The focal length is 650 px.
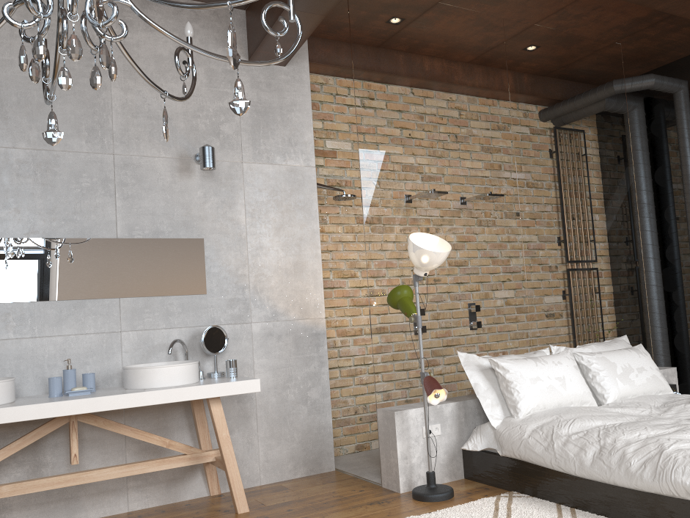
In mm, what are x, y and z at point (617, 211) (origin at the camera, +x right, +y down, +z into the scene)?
(2335, -405, 5550)

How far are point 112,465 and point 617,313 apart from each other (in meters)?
4.05

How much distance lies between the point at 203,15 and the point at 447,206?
2.18 m

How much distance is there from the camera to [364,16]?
4.48 metres

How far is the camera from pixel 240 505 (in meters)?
3.78

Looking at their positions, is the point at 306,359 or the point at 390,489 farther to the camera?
the point at 306,359

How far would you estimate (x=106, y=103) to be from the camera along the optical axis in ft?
13.8

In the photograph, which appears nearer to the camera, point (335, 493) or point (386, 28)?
point (335, 493)

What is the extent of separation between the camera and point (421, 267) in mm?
3858

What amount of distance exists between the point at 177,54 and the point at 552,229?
11.6 feet

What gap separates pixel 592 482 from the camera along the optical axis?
331cm

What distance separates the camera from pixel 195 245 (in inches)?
172

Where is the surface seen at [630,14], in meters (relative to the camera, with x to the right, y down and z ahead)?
(2.30, -1.97, 5.24)

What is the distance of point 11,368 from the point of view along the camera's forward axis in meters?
3.76

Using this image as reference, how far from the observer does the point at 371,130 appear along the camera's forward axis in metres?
4.40

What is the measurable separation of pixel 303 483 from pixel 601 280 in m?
2.92

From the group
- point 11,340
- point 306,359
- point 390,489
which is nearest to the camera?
point 11,340

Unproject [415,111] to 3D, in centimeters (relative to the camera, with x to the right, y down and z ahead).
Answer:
(50, -104, 460)

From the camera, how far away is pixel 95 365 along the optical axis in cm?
398

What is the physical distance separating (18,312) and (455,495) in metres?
2.79

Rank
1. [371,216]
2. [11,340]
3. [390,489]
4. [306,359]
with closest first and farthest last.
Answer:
[11,340] < [390,489] < [371,216] < [306,359]

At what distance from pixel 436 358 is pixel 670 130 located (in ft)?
12.3
